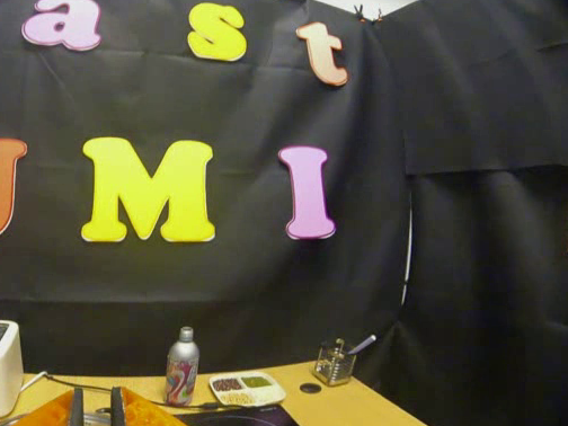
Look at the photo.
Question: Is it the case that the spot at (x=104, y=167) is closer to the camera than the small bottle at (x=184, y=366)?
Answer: No.

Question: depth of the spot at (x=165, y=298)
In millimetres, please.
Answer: 864 mm.

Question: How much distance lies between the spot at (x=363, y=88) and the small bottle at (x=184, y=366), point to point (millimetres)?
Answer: 1080 mm.

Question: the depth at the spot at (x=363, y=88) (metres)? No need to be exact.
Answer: 1.17 m.

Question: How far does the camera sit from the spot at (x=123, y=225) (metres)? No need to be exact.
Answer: 0.82 m.

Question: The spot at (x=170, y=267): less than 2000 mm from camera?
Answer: Yes.

